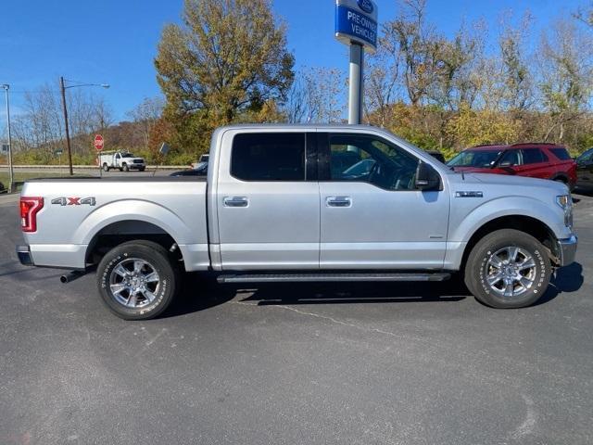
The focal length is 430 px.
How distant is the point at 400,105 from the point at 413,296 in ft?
77.3

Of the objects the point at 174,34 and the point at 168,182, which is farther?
the point at 174,34

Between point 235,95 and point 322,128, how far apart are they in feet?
95.3

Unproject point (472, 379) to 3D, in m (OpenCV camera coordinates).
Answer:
(1.34, 1.20, 3.29)

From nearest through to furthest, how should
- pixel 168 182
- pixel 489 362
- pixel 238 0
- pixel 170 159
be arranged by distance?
pixel 489 362
pixel 168 182
pixel 238 0
pixel 170 159

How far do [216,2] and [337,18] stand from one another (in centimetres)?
2356

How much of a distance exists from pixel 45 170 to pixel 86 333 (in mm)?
50378

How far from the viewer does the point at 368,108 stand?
89.2ft

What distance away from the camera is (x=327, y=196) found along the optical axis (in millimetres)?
4395

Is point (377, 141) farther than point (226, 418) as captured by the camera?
Yes

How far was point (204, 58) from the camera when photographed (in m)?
31.9

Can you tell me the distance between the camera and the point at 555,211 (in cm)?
459

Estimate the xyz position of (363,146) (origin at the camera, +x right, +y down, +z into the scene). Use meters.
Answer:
(0.72, -0.81, 4.64)

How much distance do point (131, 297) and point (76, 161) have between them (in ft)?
192

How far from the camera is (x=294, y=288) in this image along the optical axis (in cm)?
548

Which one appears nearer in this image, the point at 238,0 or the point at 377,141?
the point at 377,141

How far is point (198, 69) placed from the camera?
104ft

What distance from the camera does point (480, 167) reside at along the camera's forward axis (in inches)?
446

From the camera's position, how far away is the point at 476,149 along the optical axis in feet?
40.1

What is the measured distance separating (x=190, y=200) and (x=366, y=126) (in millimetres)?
2033

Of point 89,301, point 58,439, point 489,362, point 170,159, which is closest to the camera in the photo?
point 58,439

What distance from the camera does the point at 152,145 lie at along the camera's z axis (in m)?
48.1

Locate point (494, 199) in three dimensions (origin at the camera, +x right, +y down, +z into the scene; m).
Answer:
(2.07, -0.24, 4.51)
